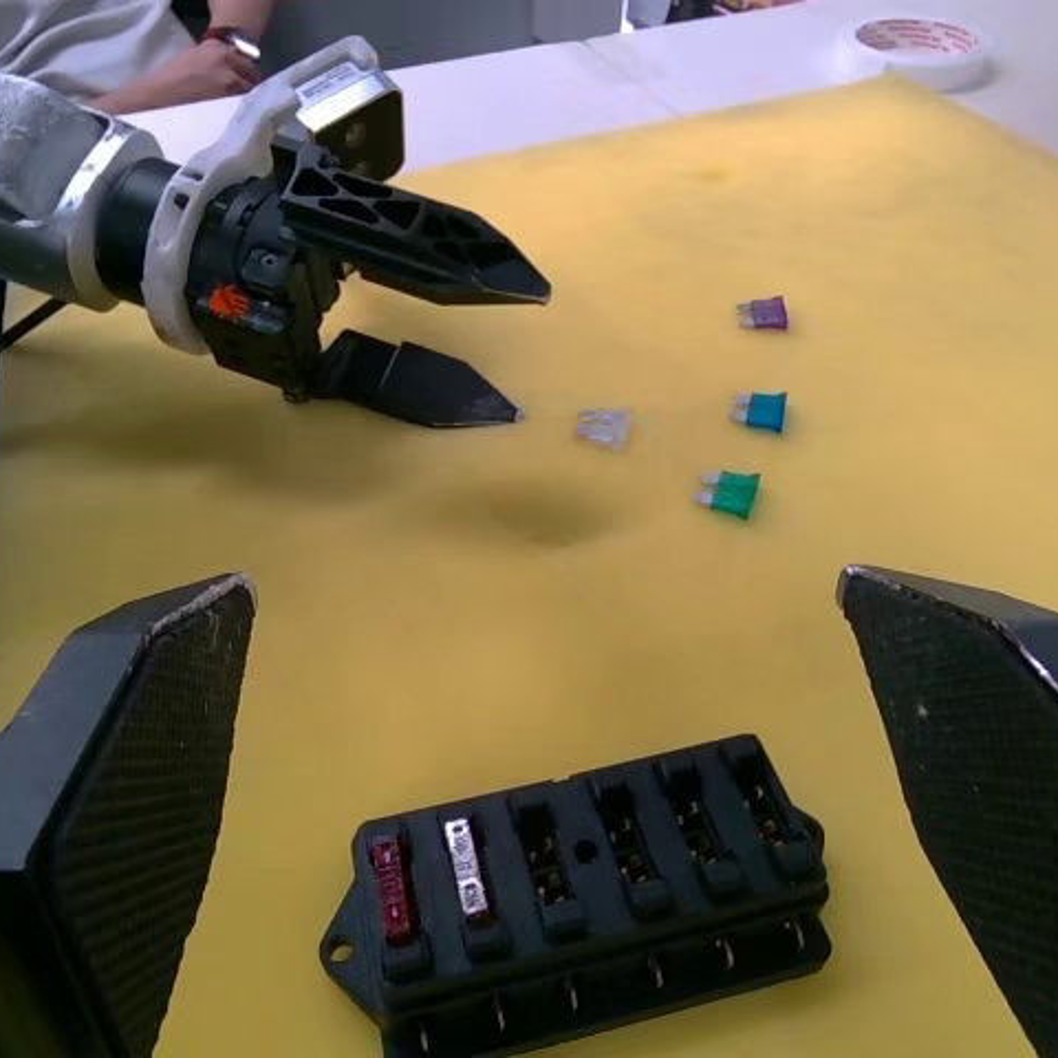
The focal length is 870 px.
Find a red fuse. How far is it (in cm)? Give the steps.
Pixel: (395, 891)
Edges: (385, 838), (403, 945)
Size in pixels = √((403 - 385)² + (945 - 838)²) = 109 px
Actual size ≈ 2.0 cm
Depth = focal length × actual size / size in pixels = 870 × 2.0 / 109 = 16.0 cm
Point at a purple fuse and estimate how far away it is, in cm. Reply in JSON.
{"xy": [768, 314], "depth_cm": 34.6}
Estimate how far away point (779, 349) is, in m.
0.333
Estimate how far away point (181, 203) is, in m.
0.264
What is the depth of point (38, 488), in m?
0.299
